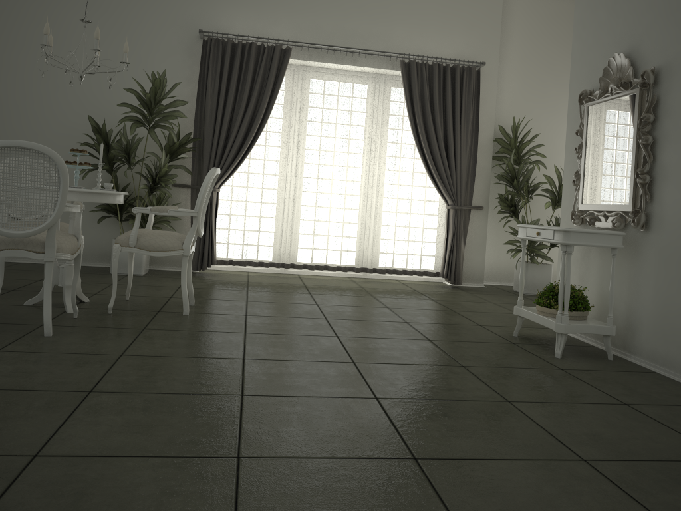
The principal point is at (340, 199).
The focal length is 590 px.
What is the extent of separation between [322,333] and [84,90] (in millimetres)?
4272

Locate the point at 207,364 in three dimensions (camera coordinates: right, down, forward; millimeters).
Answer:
(-659, 819, 2916)

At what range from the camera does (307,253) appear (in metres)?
6.77

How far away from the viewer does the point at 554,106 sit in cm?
756

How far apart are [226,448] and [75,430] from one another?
53 cm

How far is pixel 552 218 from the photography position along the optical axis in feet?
24.8

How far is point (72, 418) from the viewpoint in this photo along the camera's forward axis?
2106mm

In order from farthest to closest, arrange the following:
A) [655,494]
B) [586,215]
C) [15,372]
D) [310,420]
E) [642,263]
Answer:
[586,215], [642,263], [15,372], [310,420], [655,494]

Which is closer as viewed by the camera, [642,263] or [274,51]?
[642,263]

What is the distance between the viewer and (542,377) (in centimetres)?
313

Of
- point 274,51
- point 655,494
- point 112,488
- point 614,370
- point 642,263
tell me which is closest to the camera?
point 112,488

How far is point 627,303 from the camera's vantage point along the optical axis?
379 centimetres

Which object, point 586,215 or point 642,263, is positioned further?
point 586,215

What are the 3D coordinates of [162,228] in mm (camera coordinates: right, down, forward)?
(-1982, 318, 6543)

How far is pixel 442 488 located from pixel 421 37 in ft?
19.6

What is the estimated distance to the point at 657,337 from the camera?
3488 millimetres

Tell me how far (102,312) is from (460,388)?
8.21 feet

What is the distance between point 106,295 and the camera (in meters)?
4.69

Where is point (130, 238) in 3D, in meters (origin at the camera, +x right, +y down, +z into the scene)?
(-1.43, 0.26, 3.99)

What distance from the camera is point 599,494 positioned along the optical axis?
1.81 meters

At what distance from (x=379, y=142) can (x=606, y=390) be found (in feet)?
14.1

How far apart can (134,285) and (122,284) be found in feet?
0.36

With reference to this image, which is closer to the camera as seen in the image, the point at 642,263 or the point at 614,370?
the point at 614,370
